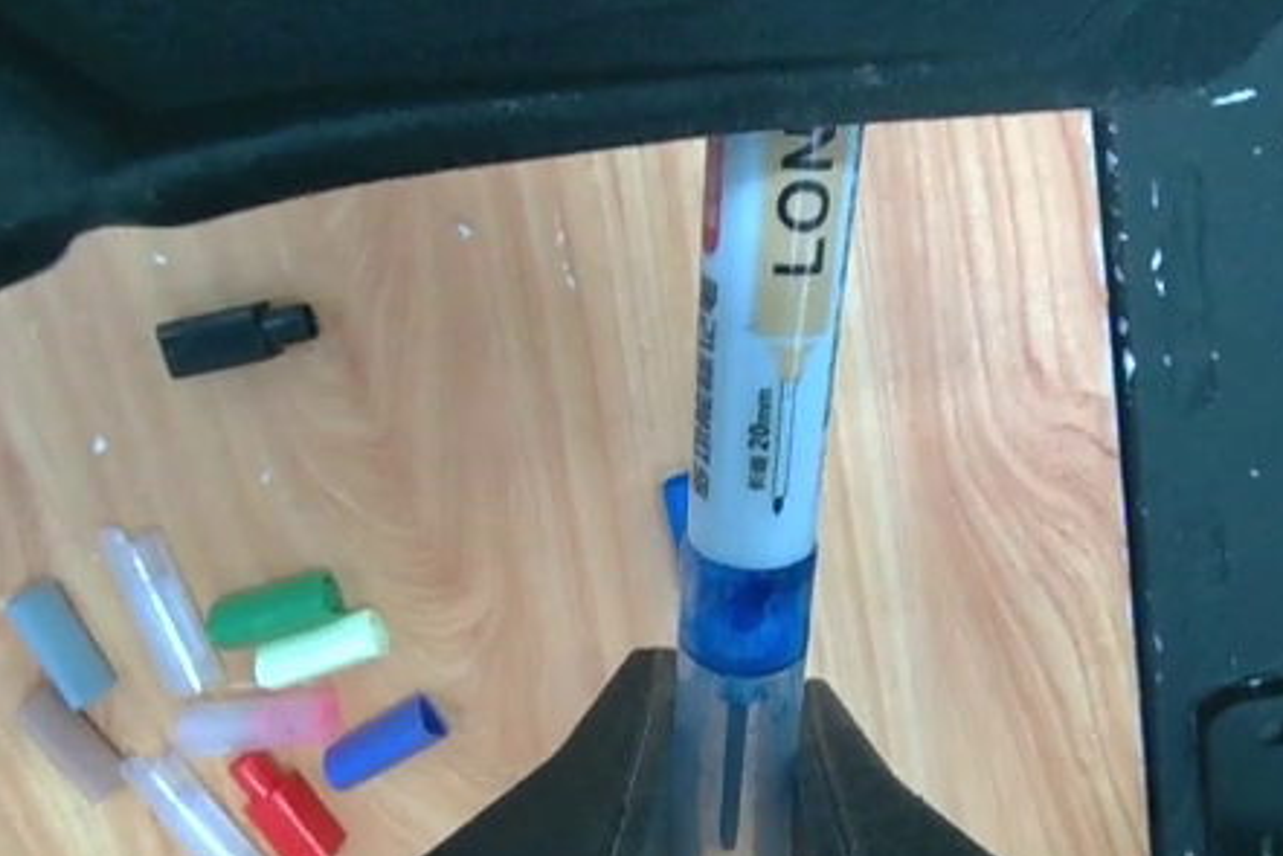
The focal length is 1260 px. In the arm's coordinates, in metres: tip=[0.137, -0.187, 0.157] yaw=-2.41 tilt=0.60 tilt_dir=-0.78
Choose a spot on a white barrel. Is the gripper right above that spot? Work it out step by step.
White barrel: pixel (779, 323)
Spot straight below the gripper: (730, 693)
Gap right in the picture ≈ 0.004 m
Gap up in the picture ≈ 0.048 m
Picture right, in the arm's axes = (cos(yaw), sin(yaw)) = (cos(-2.41), sin(-2.41)) = (-0.744, -0.668)
Picture up, in the arm's axes = (-sin(yaw), cos(yaw)) = (0.668, -0.744)
Move = gap right × picture right + gap up × picture up = 0.004 × (-0.744, -0.668) + 0.048 × (0.668, -0.744) = (0.029, -0.038) m
New position = tip + move = (0.137, -0.187) + (0.029, -0.038) = (0.166, -0.225) m
Distance to move = √(0.029² + (-0.038)²) = 0.048 m
Lined up (within 0.02 m)? 0.048 ≥ 0.02, so no
